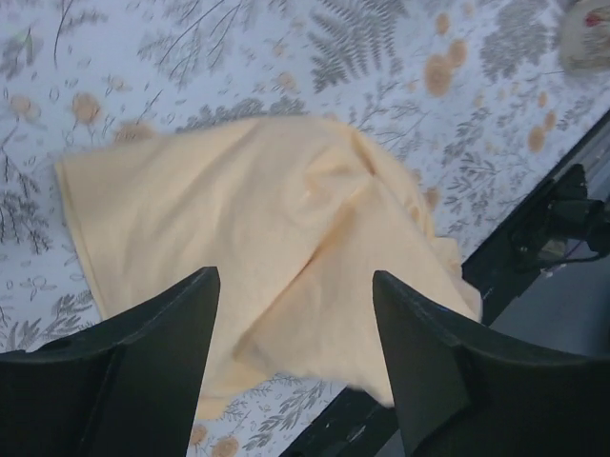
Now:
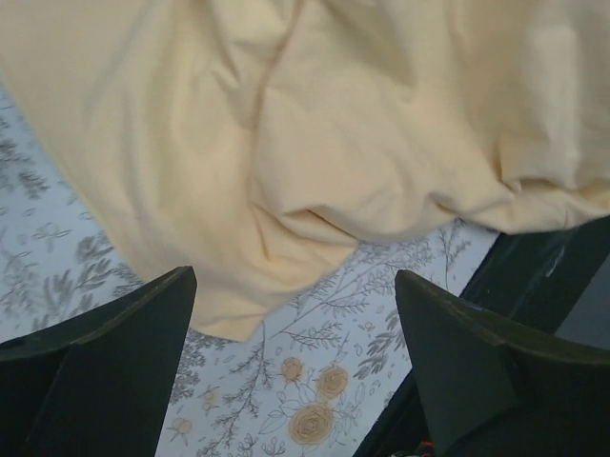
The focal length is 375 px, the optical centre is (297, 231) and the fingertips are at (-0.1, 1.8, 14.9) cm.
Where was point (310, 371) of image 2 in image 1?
[210, 438]
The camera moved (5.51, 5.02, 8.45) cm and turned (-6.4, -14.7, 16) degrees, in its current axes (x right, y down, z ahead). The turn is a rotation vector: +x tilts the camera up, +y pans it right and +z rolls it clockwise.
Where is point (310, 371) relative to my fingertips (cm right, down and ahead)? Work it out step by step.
In image 1: (210, 438)
Lens distortion: small
Corrected for the turn = (210, 438) rotated by (6.4, 14.7, -16) degrees = (359, 387)
Parallax in x = 359 - 310 = 49 px
Pixels from centre = 359 - 297 = 62 px
Depth = (focal length * move right - pixels from centre * move ahead) / parallax = (375 * 5.51 - 62 * 8.45) / 49 = (2066.25 - 523.9) / 49 = 1542.35 / 49 = 31.5 cm
Right of the camera = (x - centre x) * depth / focal length = (310 - 297) * 31.5 / 375 = 1.1 cm
Down from the camera = (y - centre y) * depth / focal length = (371 - 231) * 31.5 / 375 = 11.8 cm
From the fingertips = (right, down, depth) - fingertips = (1.1, 11.8, 31.5) - (-0.1, 1.8, 14.9) = (1.2, 10.0, 16.6) cm
Would closing now pinch that exact spot? no
